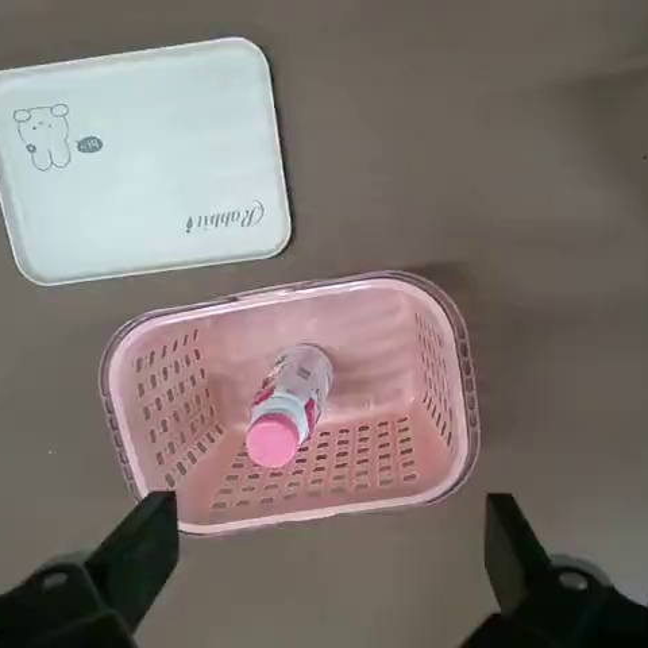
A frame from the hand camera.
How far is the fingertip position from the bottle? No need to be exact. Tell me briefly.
Around 274 millimetres to the bottle.
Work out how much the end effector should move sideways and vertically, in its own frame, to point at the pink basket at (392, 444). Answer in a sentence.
Shift 32 millimetres to the right and 111 millimetres down.
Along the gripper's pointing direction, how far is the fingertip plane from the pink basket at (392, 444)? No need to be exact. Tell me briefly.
365 millimetres forward.
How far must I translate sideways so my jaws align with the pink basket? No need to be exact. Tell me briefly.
32 millimetres to the right.
